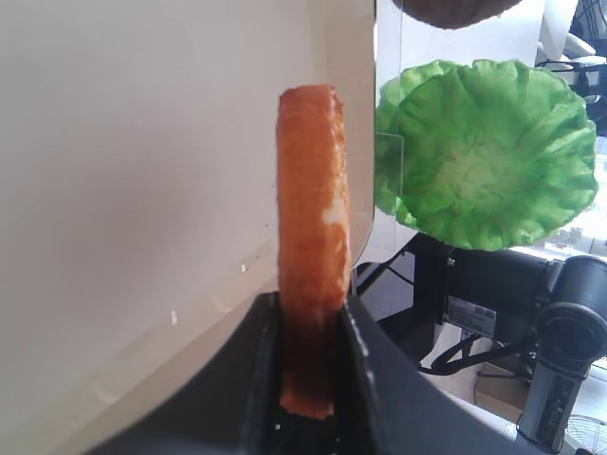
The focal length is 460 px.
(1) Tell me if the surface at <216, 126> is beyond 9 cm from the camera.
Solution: Yes
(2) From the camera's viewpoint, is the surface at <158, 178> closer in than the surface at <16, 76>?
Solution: No
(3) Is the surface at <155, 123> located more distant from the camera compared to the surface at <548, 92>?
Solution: No
